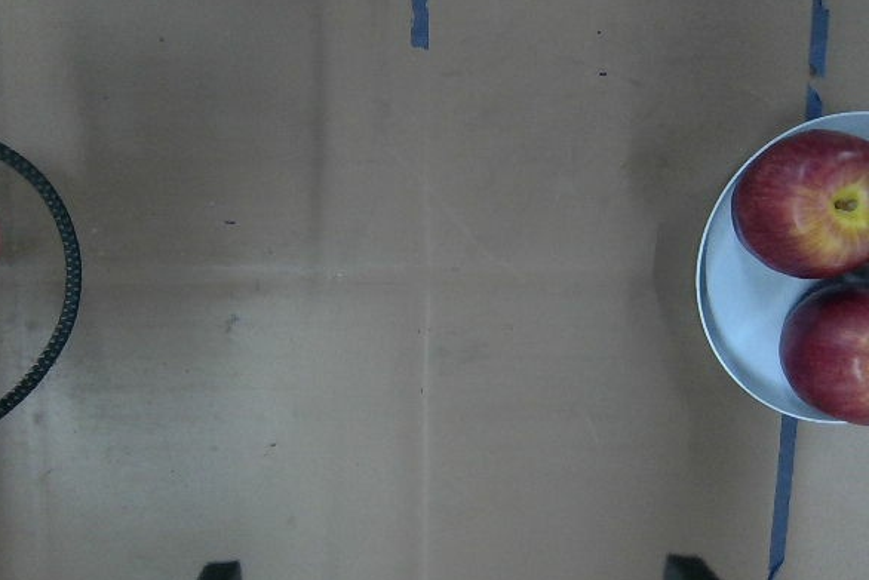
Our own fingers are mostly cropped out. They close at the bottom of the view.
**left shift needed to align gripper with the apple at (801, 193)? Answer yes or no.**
no

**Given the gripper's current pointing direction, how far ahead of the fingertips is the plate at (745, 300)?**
0.263 m

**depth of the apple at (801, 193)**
0.345 m

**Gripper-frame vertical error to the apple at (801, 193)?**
up 0.106 m

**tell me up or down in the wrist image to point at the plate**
up

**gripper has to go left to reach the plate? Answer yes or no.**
no

